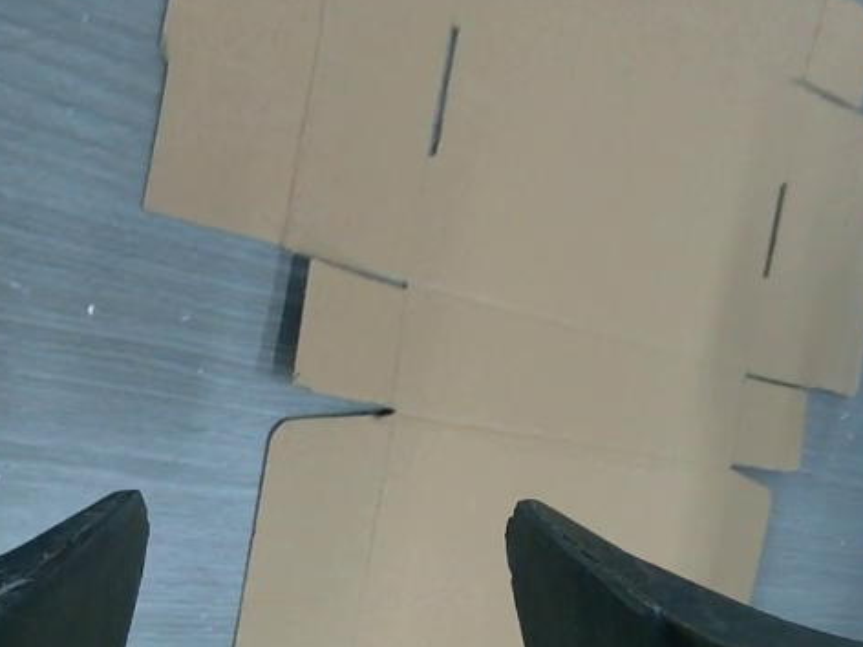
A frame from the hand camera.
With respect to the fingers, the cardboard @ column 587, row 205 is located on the right.
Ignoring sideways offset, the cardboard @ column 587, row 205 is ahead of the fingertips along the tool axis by 24.4cm.
